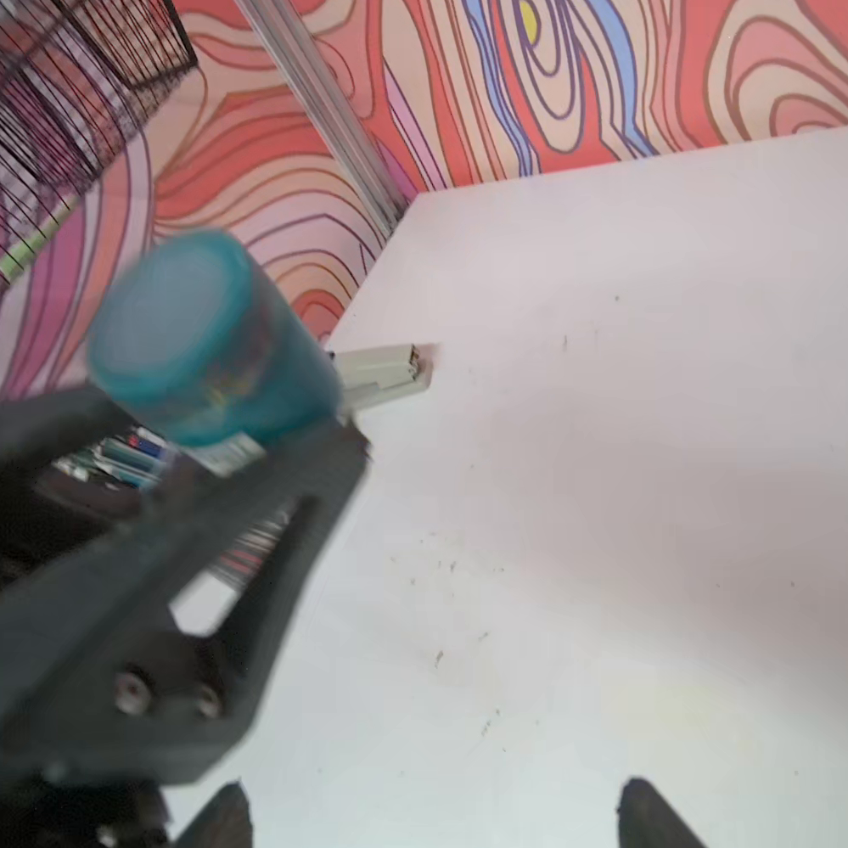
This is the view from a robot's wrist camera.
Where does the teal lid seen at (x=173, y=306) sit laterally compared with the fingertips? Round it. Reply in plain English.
The left/right gap between the gripper fingers and the teal lid seen at (x=173, y=306) measures 0.04 m to the left.
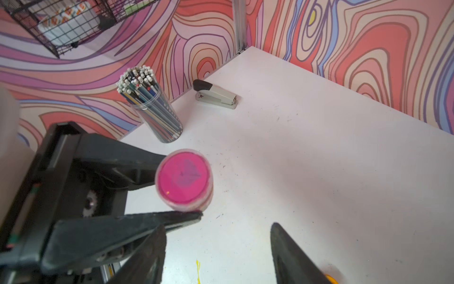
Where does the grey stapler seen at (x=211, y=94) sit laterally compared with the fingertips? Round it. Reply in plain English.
The left/right gap between the gripper fingers and the grey stapler seen at (x=211, y=94) measures 0.03 m to the left.
